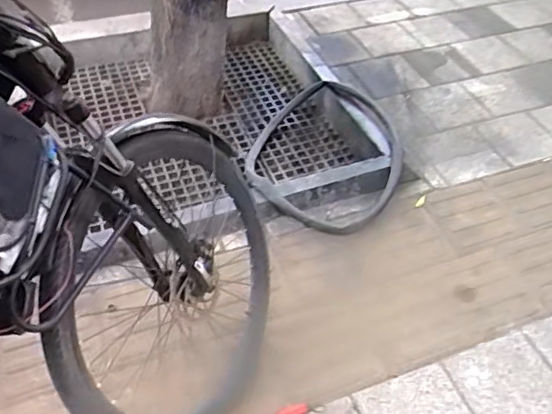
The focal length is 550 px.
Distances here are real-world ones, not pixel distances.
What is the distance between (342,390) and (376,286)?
320 mm

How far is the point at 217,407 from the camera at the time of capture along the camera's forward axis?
1.118 m

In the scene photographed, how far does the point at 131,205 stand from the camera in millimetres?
925

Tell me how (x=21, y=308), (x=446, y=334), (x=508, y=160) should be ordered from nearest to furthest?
(x=21, y=308) → (x=446, y=334) → (x=508, y=160)

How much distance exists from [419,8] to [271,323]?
1.771m

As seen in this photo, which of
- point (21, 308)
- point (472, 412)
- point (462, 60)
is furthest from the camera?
point (462, 60)

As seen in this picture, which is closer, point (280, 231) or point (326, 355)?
point (326, 355)

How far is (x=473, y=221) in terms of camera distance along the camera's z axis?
161.7 centimetres

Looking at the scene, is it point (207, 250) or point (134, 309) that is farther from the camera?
point (134, 309)

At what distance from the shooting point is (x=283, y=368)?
1293mm

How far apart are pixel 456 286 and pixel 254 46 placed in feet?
4.579

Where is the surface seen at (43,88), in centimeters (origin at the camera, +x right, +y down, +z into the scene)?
(-34.9, -17.8, 81.8)

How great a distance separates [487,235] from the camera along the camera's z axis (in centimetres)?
158.1

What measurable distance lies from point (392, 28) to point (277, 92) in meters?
0.581

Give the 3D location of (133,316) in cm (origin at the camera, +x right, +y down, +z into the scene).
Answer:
(-36.4, 28.0, 139.3)

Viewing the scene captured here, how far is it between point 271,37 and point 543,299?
1.505 metres

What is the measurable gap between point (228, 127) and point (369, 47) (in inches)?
28.17

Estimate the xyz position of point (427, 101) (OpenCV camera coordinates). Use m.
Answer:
(0.555, -0.387, 1.994)

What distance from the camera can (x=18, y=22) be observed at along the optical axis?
74.5 centimetres

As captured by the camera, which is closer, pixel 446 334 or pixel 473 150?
pixel 446 334

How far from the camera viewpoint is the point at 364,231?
1.584 m

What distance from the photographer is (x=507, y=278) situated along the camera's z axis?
1473mm

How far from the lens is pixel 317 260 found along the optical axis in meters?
1.534
